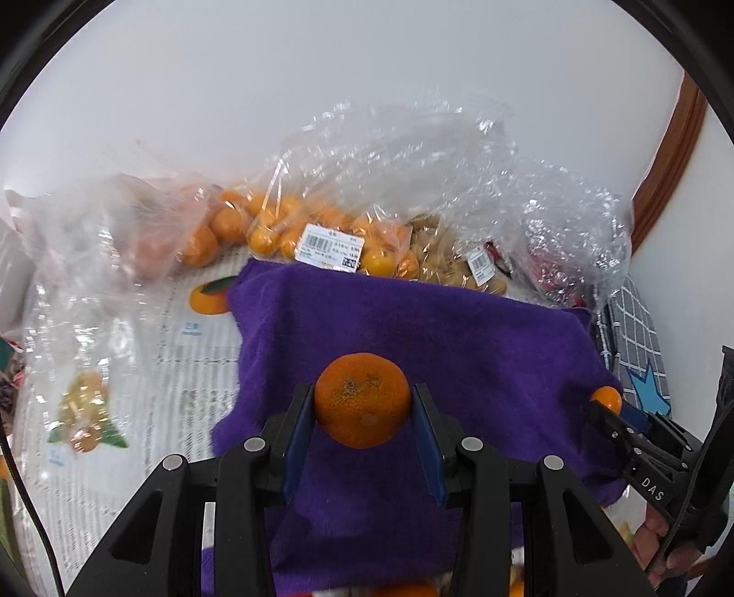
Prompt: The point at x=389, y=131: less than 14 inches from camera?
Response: Yes.

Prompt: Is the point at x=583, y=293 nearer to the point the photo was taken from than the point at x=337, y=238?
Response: No.

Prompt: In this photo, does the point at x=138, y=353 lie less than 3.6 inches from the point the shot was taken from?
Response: No.

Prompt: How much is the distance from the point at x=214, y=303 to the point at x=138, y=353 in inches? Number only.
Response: 3.1

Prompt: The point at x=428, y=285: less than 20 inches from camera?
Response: Yes.

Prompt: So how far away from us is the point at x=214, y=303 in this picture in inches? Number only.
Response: 8.4

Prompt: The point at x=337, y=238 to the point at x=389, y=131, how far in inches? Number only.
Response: 4.9

